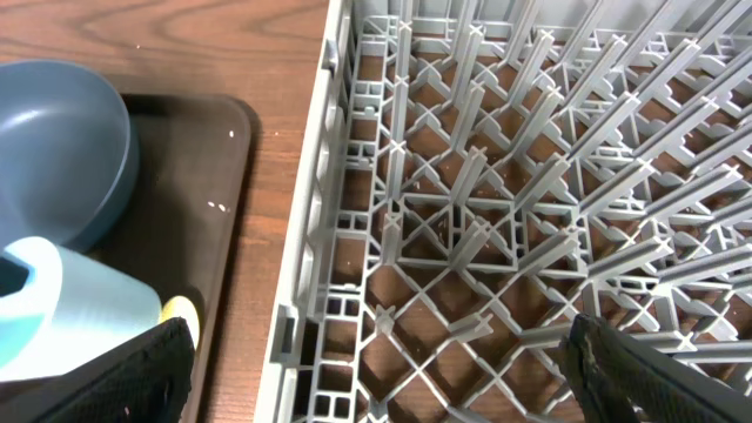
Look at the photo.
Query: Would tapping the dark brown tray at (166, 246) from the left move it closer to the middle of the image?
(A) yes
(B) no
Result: A
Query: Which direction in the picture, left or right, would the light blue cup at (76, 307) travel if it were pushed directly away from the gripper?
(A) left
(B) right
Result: A
